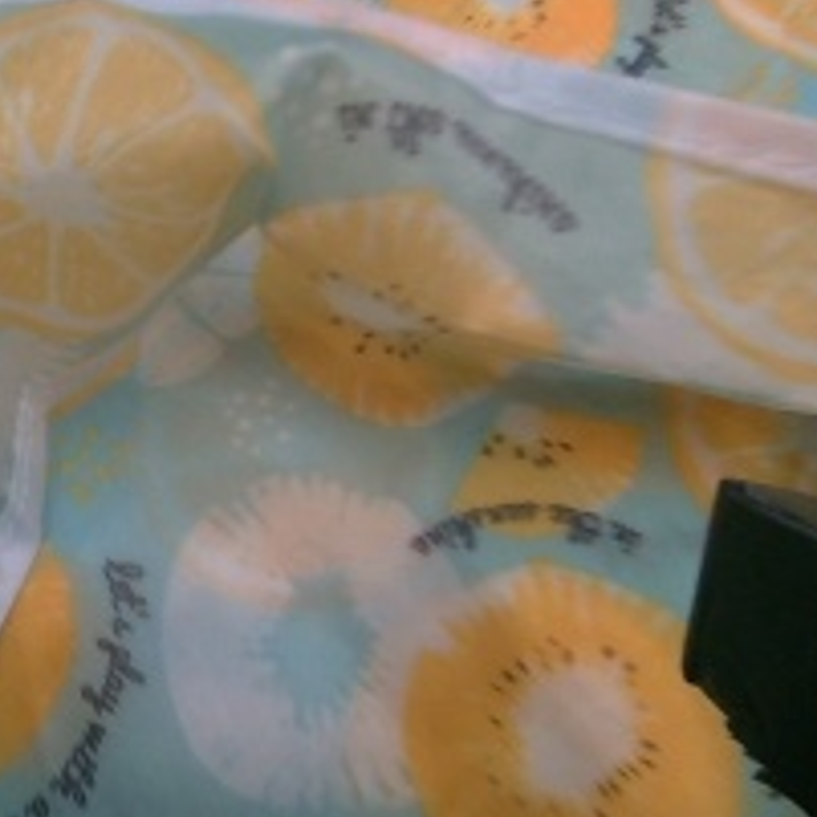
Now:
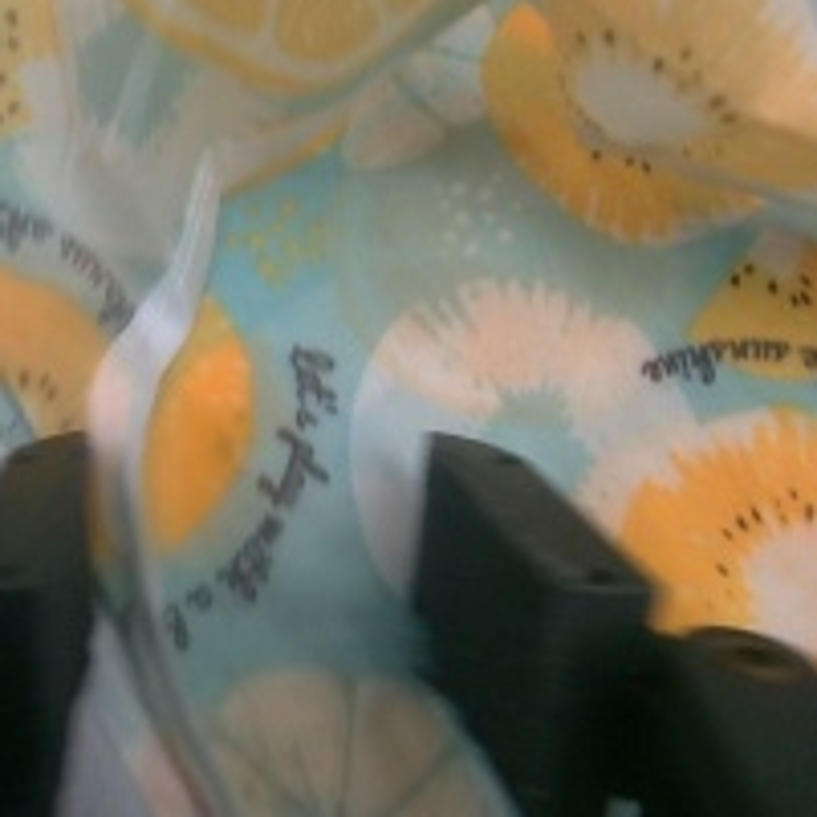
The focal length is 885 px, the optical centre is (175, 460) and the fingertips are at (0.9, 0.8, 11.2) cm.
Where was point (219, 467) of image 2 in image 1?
[49, 683]
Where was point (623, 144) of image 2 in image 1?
[383, 334]
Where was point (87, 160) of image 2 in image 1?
out of view
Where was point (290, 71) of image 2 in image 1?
[79, 325]
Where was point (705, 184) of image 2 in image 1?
[452, 367]
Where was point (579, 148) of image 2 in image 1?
[344, 343]
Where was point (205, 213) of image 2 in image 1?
[33, 440]
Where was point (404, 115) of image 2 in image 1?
[188, 335]
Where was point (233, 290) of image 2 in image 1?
[54, 514]
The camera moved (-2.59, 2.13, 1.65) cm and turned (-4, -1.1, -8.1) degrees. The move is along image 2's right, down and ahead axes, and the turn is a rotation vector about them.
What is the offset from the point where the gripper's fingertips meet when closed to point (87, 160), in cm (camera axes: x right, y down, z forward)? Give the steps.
Same point in image 1: out of view, so can't triangulate
Depth ~ 12.7 cm
Right of the camera = (x - centre x) * depth / focal length = (87 - 175) * 12.7 / 885 = -1.3 cm
Down from the camera = (y - centre y) * depth / focal length = (160 - 460) * 12.7 / 885 = -4.3 cm
Offset = (right, down, depth) - fingertips = (-1.3, -4.3, 12.7) - (0.9, 0.8, 11.2) = (-2.2, -5.1, 1.5) cm
Between the fingers? no
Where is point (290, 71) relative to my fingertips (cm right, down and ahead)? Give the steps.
Same point in image 1: (79, 325)
Lens distortion: small
Corrected for the turn = (79, 325) rotated by (4, 1.1, 8.1) degrees = (120, 250)
Parallax in y = 250 - 71 = 179 px
Pixels from centre = 250 - 460 = -210 px
Depth = (focal length * move down - pixels from centre * move ahead) / parallax = (885 * 2.13 - (-210) * 1.65) / 179 = (1885.05 - (-346.5)) / 179 = 2231.55 / 179 = 12.5 cm
Right of the camera = (x - centre x) * depth / focal length = (290 - 175) * 12.5 / 885 = 1.6 cm
Down from the camera = (y - centre y) * depth / focal length = (71 - 460) * 12.5 / 885 = -5.5 cm
Offset = (right, down, depth) - fingertips = (1.6, -5.5, 12.5) - (0.9, 0.8, 11.2) = (0.7, -6.3, 1.3) cm
Between the fingers? no
